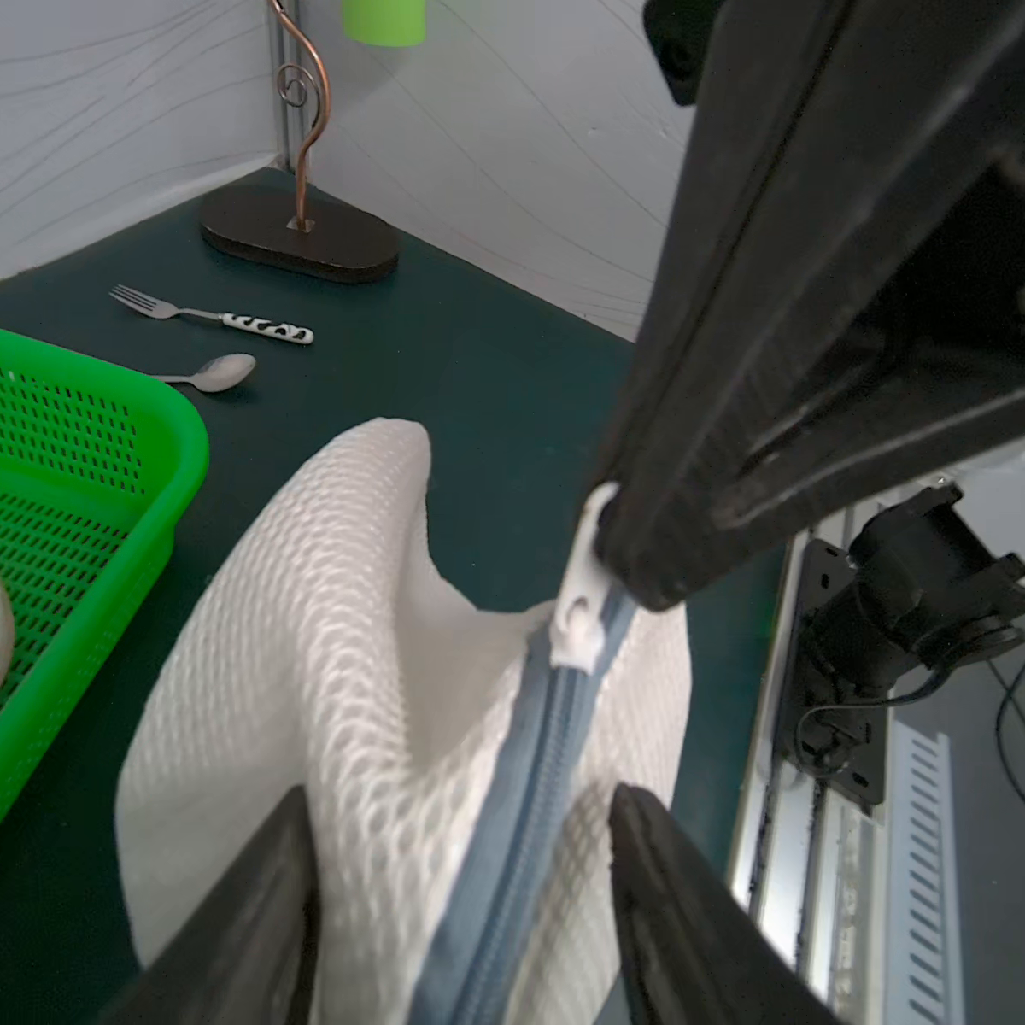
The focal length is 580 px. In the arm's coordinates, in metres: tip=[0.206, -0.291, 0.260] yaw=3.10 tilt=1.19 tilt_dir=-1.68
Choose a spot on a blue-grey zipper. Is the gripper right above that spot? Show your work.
Blue-grey zipper: pixel (538, 754)
Going straight down, the gripper lands at: (471, 820)
Offset right in the picture ≈ 0.005 m
Offset up in the picture ≈ 0.001 m
Picture right, in the arm's axes = (cos(yaw), sin(yaw)) = (cos(3.10), sin(3.10)) = (-0.999, 0.042)
Picture up, in the arm's axes = (-sin(yaw), cos(yaw)) = (-0.042, -0.999)
Move = offset right · picture right + offset up · picture up = 0.005 · (-0.999, 0.042) + 0.001 · (-0.042, -0.999) = (-0.005, -0.001) m
Goal = tip + move = (0.206, -0.291) + (-0.005, -0.001) = (0.201, -0.292) m
Length of the move = √((-0.005)² + (-0.001)²) = 0.005 m
Lined up (within 0.02 m)? 0.005 < 0.02, so yes
